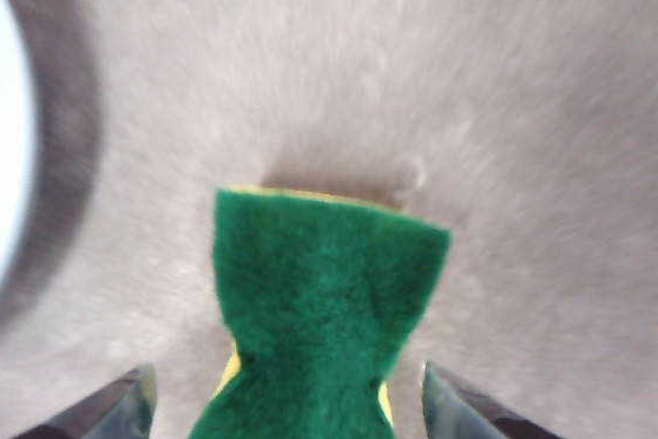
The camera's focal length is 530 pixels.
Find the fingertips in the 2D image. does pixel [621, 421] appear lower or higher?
lower

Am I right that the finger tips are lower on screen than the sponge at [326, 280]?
yes

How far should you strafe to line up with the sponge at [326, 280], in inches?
0.4 in to the right

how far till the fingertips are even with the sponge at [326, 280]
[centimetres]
roughly 2.4 cm

